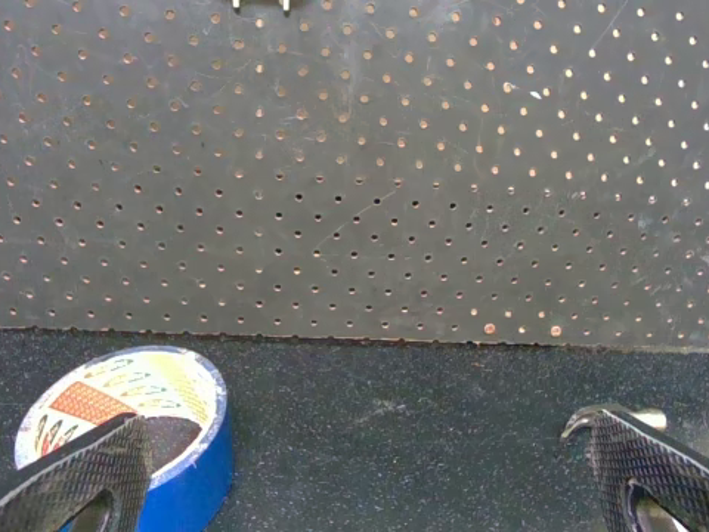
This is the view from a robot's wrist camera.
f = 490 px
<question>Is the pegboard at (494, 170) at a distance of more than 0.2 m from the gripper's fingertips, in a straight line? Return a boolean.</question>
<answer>true</answer>
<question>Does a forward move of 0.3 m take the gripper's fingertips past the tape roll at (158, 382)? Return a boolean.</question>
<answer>true</answer>
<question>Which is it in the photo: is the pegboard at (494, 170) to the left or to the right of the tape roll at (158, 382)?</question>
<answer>right</answer>
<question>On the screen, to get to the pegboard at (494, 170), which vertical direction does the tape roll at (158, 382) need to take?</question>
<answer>up</answer>
